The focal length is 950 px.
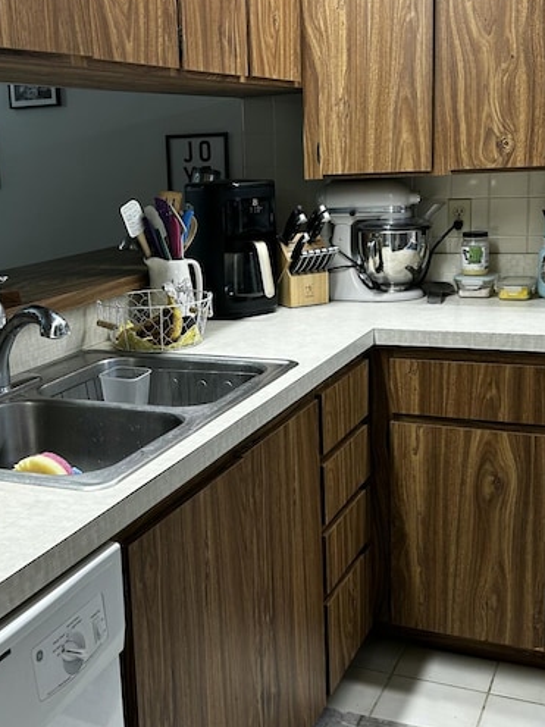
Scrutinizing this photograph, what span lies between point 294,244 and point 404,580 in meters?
0.98

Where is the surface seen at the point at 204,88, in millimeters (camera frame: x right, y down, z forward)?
(-180, -731, 2516)

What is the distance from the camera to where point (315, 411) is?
2.07 metres

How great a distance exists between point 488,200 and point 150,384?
1.34 m

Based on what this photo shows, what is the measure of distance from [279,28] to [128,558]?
1716mm

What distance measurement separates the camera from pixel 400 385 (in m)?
2.46

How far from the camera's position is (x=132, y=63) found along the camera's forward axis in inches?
74.1

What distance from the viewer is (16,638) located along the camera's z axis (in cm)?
109

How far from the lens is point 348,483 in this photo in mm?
2339

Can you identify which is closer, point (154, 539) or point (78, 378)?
point (154, 539)

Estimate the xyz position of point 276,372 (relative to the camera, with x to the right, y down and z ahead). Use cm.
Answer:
(1, 2, 197)

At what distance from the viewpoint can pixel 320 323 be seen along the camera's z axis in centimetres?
250

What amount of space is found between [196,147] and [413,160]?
687 millimetres

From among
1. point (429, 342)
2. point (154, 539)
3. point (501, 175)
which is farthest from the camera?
point (501, 175)

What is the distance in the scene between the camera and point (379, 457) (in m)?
2.53

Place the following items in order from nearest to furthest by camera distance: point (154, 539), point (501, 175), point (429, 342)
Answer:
point (154, 539)
point (429, 342)
point (501, 175)

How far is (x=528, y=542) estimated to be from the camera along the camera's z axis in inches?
95.4

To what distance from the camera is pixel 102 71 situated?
1848 millimetres

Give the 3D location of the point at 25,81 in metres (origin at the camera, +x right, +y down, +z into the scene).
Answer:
(-0.54, -0.62, 2.04)

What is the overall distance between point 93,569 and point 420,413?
137 centimetres

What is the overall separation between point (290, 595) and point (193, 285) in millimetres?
818

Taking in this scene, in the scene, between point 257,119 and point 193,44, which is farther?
point 257,119

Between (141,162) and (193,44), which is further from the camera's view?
(141,162)
